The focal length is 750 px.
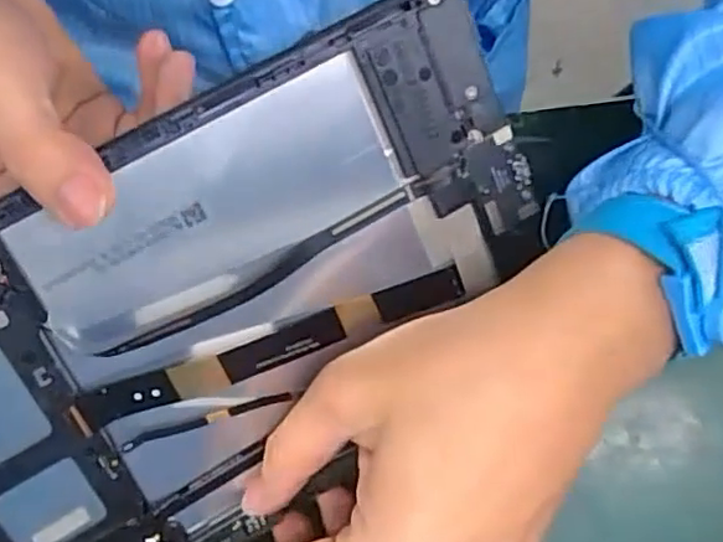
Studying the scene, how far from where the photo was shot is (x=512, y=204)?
0.952 feet

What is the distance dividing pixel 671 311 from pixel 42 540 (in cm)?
22.0

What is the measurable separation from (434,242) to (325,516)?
0.112 metres

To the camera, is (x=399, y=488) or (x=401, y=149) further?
(x=401, y=149)

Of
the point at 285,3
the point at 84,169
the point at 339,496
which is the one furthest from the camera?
the point at 285,3

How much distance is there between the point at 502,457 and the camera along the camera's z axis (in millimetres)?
229

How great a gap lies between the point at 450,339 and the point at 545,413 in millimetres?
34

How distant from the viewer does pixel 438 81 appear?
26.5 cm

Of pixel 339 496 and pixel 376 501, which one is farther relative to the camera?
pixel 339 496

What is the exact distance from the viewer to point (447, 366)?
236mm

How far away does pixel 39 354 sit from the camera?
241 millimetres

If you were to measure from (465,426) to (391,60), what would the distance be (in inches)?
4.83

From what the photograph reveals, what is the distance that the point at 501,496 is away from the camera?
0.757 feet

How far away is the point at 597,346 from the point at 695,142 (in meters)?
0.072

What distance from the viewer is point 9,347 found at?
0.779 ft

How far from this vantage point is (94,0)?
13.76 inches

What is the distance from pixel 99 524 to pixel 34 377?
0.060m

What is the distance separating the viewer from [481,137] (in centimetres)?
28.0

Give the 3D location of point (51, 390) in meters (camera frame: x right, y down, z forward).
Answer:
(-0.104, 0.040, 0.245)

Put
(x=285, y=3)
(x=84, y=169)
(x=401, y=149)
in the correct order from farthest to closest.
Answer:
(x=285, y=3), (x=401, y=149), (x=84, y=169)

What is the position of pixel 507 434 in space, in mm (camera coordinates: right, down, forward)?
(42, 47, 230)

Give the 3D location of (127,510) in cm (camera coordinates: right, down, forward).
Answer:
(-8.3, 8.5, 26.6)

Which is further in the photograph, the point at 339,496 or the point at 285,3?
the point at 285,3
